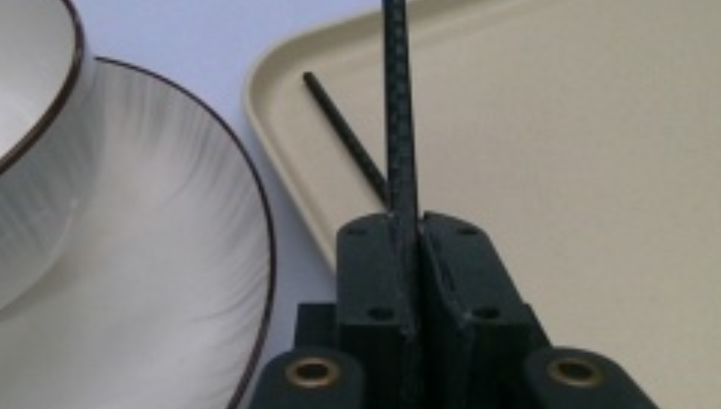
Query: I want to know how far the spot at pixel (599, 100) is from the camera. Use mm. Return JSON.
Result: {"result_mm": 242}
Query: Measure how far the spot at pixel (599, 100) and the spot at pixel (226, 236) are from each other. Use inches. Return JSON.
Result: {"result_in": 5.7}
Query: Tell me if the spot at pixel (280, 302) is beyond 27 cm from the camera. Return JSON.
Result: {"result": false}
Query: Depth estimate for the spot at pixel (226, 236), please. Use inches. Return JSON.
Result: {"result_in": 7.3}
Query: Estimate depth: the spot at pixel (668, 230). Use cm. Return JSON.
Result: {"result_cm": 20.5}
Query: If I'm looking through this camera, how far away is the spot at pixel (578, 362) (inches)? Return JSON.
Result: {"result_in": 2.9}
